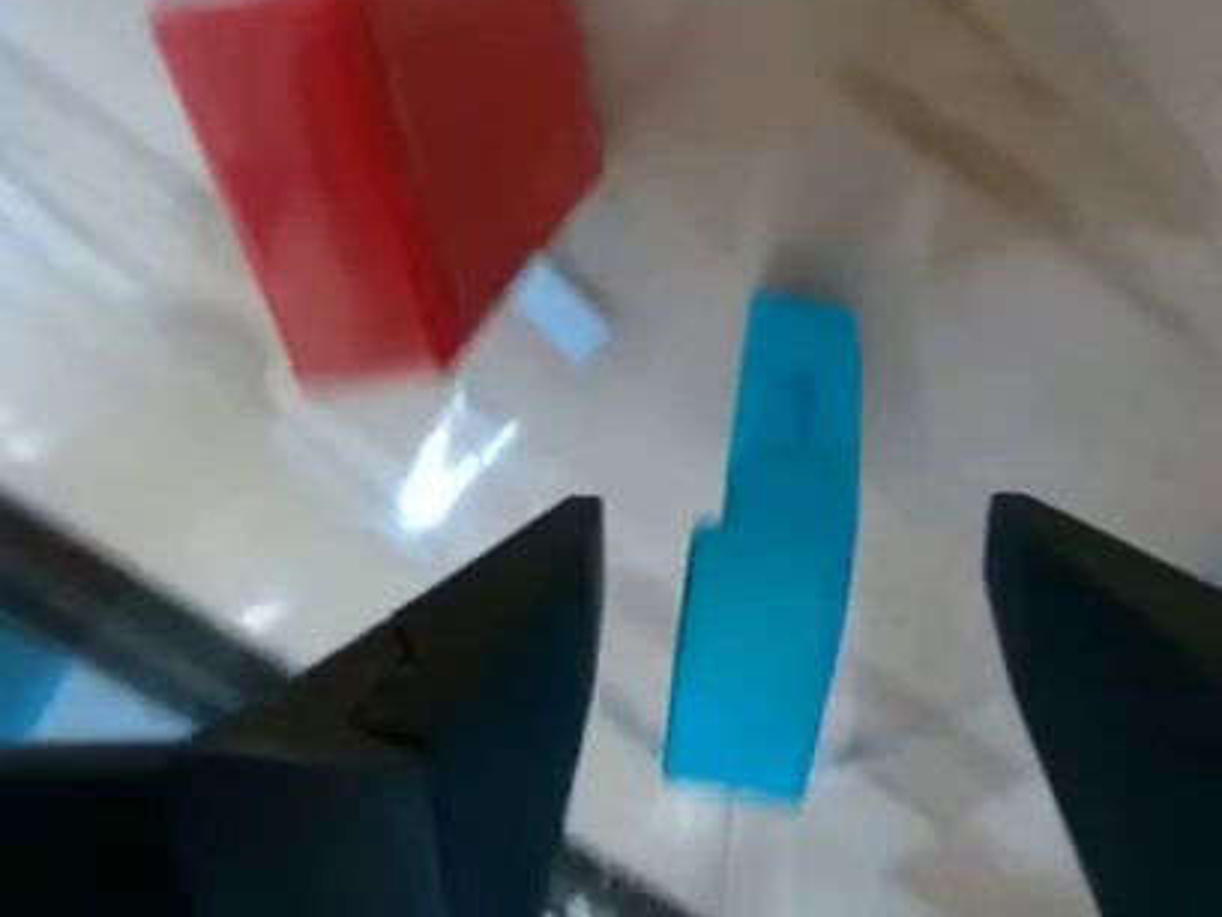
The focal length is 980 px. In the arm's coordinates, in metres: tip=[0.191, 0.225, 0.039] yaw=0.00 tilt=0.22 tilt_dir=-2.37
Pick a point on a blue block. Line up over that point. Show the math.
Blue block: pixel (768, 573)
Where the gripper would land: (808, 537)
Gap right in the image: about -0.004 m
Gap up in the image: about -0.002 m
Image right, in the arm's axes = (cos(yaw), sin(yaw)) = (cos(0.00), sin(0.00)) = (1.000, 0.000)
Image up, in the arm's axes = (-sin(yaw), cos(yaw)) = (0.000, 1.000)
Move = gap right * image right + gap up * image up = -0.004 * (1.000, 0.000) + (-0.002) * (0.000, 1.000) = (-0.004, -0.002) m
New position = tip + move = (0.191, 0.225) + (-0.004, -0.002) = (0.187, 0.223) m
Distance to move = sqrt((-0.004)^2 + (-0.002)^2) = 0.004 m
Lined up to begin with (within 0.02 m)? 0.004 < 0.02, so yes
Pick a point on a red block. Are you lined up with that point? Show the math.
Red block: pixel (381, 79)
Where the gripper would land: (808, 537)
Gap right in the image: about -0.036 m
Gap up in the image: about 0.051 m
Image right, in the arm's axes = (cos(yaw), sin(yaw)) = (cos(0.00), sin(0.00)) = (1.000, 0.000)
Image up, in the arm's axes = (-sin(yaw), cos(yaw)) = (0.000, 1.000)
Move = gap right * image right + gap up * image up = -0.036 * (1.000, 0.000) + 0.051 * (0.000, 1.000) = (-0.036, 0.051) m
New position = tip + move = (0.191, 0.225) + (-0.036, 0.051) = (0.155, 0.276) m
Distance to move = sqrt((-0.036)^2 + 0.051^2) = 0.062 m
Lined up (within 0.02 m)? 0.062 >= 0.02, so no
